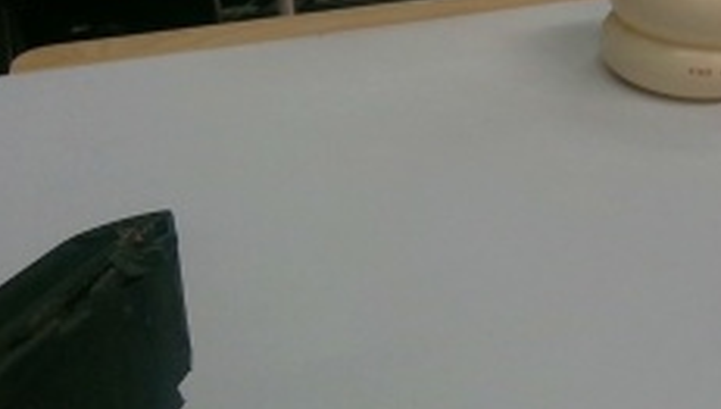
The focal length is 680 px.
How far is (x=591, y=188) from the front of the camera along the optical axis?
0.303 metres

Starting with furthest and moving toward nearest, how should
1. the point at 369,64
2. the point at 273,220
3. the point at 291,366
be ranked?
the point at 369,64 → the point at 273,220 → the point at 291,366

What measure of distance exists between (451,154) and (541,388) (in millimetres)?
148

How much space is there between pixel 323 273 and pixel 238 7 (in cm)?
177.0

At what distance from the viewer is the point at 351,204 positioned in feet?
1.002

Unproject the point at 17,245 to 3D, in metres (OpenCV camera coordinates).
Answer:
(-0.138, 0.017, 0.296)

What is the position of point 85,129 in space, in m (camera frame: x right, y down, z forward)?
(-0.140, -0.039, 0.373)

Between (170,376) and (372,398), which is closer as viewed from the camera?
(170,376)

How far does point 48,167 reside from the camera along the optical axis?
1.130ft

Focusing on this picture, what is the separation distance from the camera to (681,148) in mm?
326

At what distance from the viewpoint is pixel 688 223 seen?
0.278m

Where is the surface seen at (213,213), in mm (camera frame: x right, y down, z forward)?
(-62, 4, 306)

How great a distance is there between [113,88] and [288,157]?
0.439ft

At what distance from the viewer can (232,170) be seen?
1.094 ft

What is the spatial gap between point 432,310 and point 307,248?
6.2cm

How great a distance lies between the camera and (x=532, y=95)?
38.0 centimetres

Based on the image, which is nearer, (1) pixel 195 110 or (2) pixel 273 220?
(2) pixel 273 220

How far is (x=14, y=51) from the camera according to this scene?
143.8 centimetres

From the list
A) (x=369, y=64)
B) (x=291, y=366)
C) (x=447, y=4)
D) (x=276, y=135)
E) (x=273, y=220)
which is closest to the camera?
(x=291, y=366)

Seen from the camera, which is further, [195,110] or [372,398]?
[195,110]

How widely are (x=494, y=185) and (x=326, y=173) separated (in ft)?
0.262

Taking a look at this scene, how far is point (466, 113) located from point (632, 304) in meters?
0.159

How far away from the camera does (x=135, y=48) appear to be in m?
0.501
